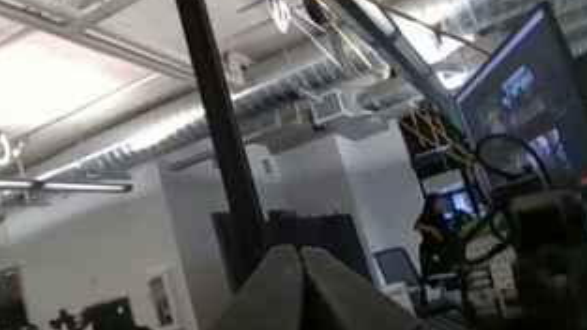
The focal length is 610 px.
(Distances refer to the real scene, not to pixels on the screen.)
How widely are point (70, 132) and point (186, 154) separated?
90.7cm

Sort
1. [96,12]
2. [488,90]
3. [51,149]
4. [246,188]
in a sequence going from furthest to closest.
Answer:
[51,149] > [96,12] > [488,90] > [246,188]

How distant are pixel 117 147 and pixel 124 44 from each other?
121.7 cm

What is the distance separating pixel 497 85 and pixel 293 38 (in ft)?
9.760

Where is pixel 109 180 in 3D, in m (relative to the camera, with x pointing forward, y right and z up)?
(4.703, -1.455, -0.125)

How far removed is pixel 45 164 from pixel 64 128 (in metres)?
0.356

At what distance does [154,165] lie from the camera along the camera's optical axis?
15.388ft

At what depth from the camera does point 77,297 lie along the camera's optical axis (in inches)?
179.41

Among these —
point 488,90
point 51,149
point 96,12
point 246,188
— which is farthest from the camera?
point 51,149

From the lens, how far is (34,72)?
11.723 feet

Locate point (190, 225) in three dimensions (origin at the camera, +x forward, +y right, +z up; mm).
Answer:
(4725, -816, -476)

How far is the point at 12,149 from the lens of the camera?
14.541 ft

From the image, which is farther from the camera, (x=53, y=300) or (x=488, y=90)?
(x=53, y=300)

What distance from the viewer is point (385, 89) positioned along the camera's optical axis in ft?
14.707

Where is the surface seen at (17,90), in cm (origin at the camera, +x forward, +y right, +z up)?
(370.5, -174.0, 46.7)

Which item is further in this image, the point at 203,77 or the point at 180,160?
the point at 180,160

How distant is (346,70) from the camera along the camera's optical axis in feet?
13.717

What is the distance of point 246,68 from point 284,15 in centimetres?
64.9

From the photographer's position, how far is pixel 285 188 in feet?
15.707

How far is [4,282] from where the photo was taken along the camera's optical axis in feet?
15.138

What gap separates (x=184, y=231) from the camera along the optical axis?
15.331 ft

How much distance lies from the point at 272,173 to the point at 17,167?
1.970 m
